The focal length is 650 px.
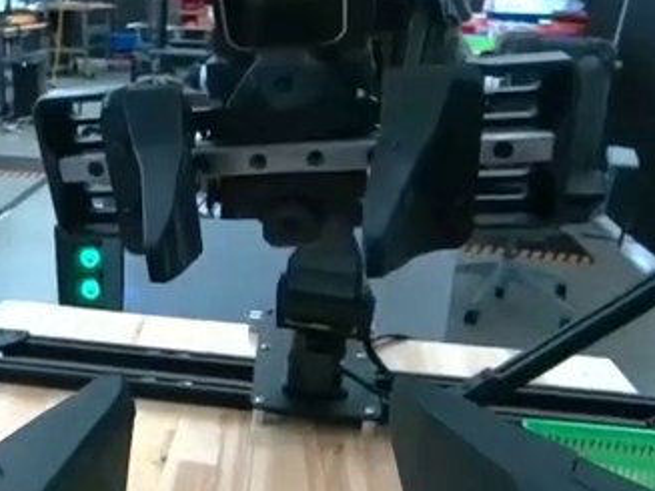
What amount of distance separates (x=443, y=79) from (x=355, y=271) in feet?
1.306

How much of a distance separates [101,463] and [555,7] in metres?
4.399

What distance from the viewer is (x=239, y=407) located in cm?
64.2

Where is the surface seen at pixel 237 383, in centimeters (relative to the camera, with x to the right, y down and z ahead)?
(-9.3, 14.3, 65.8)

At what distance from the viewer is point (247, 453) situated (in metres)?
0.579

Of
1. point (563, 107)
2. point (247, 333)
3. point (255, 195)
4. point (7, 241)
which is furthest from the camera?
point (7, 241)

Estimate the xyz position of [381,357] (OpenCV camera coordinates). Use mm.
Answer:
(59, 130, 762)

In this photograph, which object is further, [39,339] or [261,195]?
[39,339]

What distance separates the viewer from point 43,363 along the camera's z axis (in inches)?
25.22

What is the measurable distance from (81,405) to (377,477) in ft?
1.736

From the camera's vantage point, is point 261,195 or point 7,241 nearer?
point 261,195

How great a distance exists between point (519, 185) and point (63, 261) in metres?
2.190

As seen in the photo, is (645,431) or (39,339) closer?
(645,431)

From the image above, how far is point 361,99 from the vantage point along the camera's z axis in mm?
231

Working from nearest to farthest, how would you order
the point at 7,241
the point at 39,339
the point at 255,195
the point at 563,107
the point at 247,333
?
1. the point at 563,107
2. the point at 255,195
3. the point at 39,339
4. the point at 247,333
5. the point at 7,241

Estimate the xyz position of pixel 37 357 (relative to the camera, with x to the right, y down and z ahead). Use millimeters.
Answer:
(-315, 121, 659)

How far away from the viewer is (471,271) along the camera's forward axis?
3.390 m

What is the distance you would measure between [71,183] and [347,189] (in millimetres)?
105

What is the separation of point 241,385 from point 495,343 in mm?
2222

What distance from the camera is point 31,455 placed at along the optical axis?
0.067 m

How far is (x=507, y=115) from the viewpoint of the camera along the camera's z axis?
9.13 inches

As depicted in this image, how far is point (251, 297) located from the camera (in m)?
1.573

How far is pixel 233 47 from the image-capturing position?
234 millimetres
